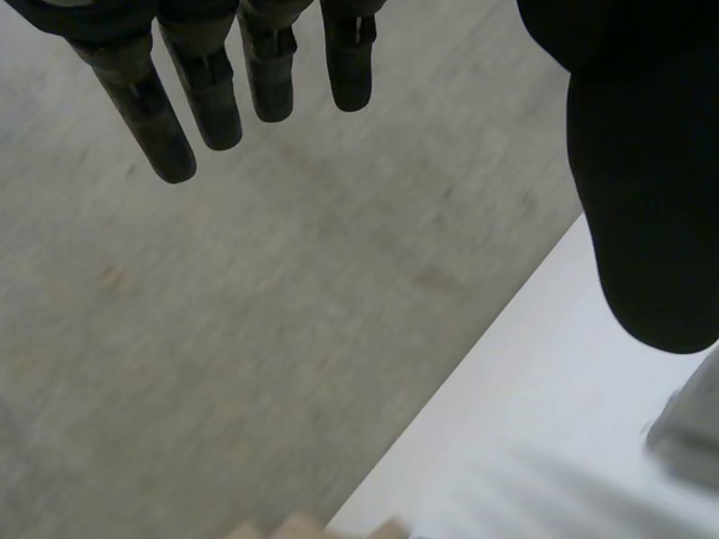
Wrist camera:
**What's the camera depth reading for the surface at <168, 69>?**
63.4 cm

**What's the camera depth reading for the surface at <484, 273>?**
67.4 cm

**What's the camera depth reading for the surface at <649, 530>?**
23.7 cm

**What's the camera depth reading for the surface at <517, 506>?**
32.9 cm

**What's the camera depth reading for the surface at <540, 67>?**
71.6 cm

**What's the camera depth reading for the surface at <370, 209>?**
65.8 cm

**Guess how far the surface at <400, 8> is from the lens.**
69.1 cm

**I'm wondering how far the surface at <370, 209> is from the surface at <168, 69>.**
31.9 cm

